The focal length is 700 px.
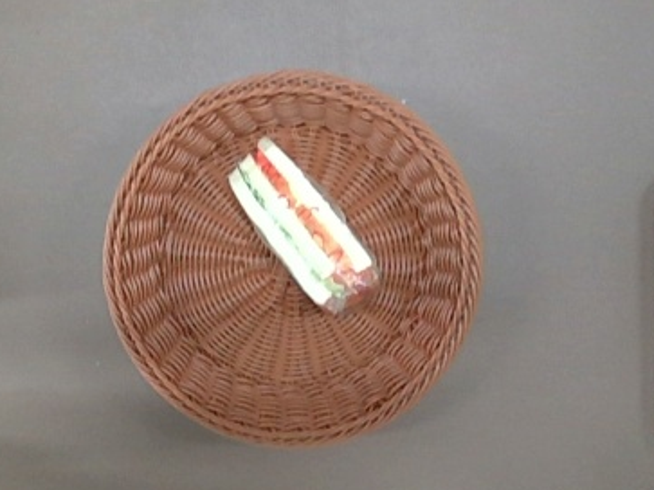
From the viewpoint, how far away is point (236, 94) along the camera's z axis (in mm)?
525

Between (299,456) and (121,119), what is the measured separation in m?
0.330

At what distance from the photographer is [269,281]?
23.03 inches

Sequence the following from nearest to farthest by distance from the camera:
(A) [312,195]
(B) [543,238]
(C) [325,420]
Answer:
(A) [312,195]
(C) [325,420]
(B) [543,238]

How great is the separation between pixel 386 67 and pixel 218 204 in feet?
0.580

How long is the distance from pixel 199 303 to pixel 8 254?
0.170m

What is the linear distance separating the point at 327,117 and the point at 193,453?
0.314 metres

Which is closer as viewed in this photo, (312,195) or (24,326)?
(312,195)

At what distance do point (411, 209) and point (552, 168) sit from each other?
125 mm

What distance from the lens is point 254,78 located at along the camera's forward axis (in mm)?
525

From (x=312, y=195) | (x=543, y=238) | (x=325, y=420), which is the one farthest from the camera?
(x=543, y=238)

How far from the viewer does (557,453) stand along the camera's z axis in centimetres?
62.9

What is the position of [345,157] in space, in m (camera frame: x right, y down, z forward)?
(0.014, -0.070, 0.576)

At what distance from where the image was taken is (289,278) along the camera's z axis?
0.581 meters

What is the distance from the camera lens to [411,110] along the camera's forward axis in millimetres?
590

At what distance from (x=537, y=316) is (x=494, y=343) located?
4.4 centimetres

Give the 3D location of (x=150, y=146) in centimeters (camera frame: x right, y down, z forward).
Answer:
(-13.4, -7.4, 52.8)

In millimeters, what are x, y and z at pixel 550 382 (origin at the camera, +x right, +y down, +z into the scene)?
(196, 122, 622)

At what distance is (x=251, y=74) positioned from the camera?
579 millimetres

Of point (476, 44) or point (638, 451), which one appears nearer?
point (476, 44)

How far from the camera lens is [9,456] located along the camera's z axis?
60.0cm

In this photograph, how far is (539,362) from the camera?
62.0cm

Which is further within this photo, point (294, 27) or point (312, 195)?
point (294, 27)
